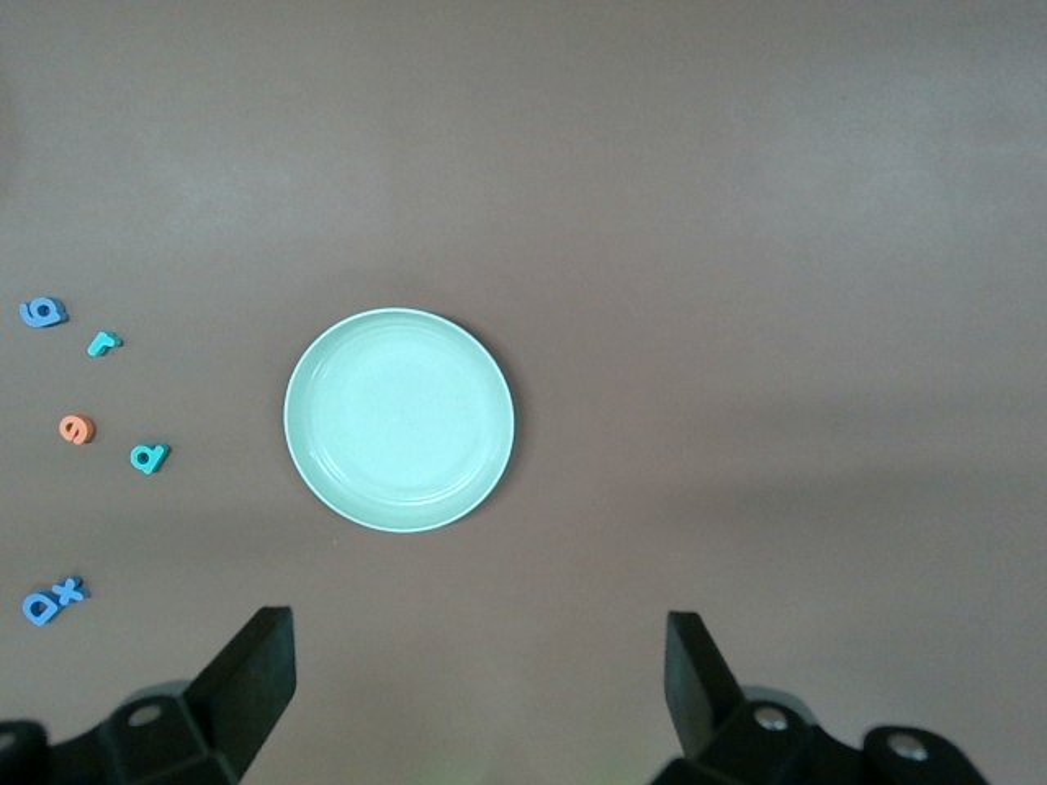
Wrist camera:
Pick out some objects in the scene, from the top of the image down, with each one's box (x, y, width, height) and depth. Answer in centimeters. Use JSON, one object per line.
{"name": "blue letter", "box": [20, 296, 47, 31], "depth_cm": 55.8}
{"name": "turquoise plate", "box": [285, 309, 229, 224], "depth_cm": 56.6}
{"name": "blue letter", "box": [87, 332, 36, 25], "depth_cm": 55.6}
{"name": "orange letter", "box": [59, 415, 36, 30], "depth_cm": 57.4}
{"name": "blue letter", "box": [129, 445, 41, 29], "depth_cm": 58.3}
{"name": "blue letter", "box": [52, 576, 38, 31], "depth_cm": 60.6}
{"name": "blue letter", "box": [23, 594, 38, 32], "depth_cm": 60.9}

